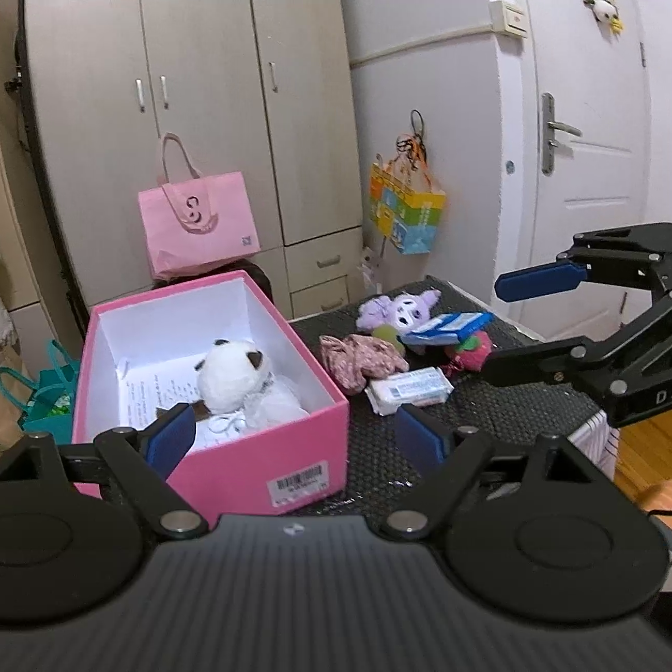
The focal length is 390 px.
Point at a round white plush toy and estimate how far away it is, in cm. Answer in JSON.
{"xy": [235, 369], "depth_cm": 39.1}
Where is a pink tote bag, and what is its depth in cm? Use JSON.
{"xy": [198, 225], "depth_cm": 104.6}
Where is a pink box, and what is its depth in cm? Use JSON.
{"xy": [147, 341], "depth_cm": 48.7}
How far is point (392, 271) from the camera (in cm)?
138.4
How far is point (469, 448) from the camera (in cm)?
8.6
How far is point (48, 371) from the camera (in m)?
1.05
